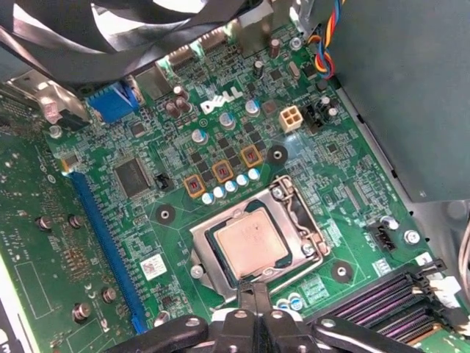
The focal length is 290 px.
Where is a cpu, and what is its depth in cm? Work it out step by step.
Pixel: (252, 245)
Opposite edges: (225, 258), (276, 231)
Apparent size = √((276 − 225)² + (258 − 231)²) = 58 px
True size ≈ 3.2 cm
Distance = focal length × true size ÷ apparent size = 290 × 3.2 ÷ 58 = 16.0 cm
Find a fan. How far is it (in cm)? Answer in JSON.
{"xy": [136, 55], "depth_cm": 12.7}
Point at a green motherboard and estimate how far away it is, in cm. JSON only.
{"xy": [146, 133], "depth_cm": 18.0}
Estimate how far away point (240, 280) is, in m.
0.16
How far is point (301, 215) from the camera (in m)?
0.17
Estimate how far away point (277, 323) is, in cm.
9.3
